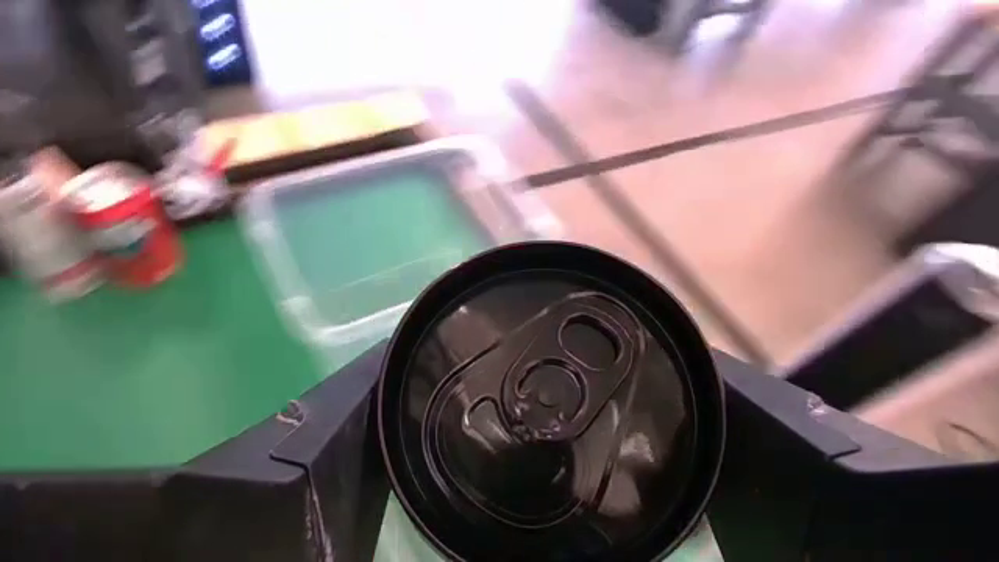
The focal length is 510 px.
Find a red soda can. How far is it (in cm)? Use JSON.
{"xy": [113, 203], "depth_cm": 45.0}
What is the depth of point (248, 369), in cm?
51.0
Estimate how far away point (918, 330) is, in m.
0.741
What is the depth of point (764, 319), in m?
1.791
